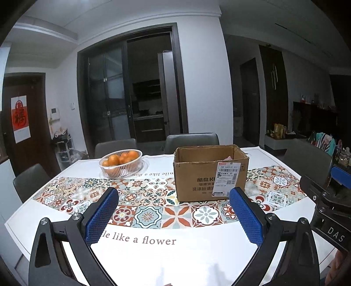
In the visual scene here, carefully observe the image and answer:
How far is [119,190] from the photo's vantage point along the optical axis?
536mm

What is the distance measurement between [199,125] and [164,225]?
1416mm

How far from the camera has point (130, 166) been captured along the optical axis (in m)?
0.639

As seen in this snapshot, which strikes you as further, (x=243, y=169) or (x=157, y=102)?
(x=157, y=102)

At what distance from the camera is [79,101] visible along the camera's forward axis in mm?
1565

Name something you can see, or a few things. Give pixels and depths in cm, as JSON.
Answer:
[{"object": "open cardboard box", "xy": [210, 174], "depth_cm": 38.9}, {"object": "white table", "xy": [164, 259], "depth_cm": 24.0}]

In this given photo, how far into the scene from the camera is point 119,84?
1602 mm

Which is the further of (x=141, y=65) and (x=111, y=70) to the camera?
(x=141, y=65)

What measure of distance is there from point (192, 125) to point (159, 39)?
1650mm

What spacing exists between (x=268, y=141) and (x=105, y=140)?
2938 mm

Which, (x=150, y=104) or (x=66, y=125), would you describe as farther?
(x=150, y=104)

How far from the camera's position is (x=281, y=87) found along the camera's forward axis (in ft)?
6.376

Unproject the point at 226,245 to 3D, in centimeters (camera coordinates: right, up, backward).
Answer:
(12.9, -23.7, -25.5)

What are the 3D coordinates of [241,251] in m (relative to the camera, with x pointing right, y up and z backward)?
(0.163, -0.245, -0.226)

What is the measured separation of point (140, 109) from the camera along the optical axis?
371.7 cm

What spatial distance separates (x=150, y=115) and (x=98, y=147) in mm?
2813

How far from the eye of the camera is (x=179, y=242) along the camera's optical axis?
11.38 inches

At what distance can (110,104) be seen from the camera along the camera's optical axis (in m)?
1.700
